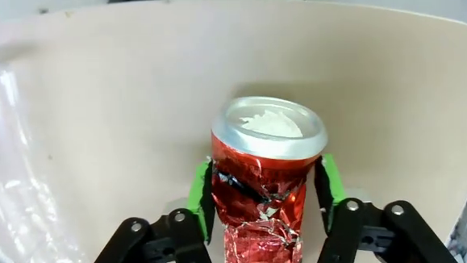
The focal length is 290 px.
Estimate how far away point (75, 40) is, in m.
0.14
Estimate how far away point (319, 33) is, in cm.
13.6
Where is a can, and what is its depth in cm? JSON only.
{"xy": [268, 140], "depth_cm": 11.4}
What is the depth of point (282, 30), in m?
0.14
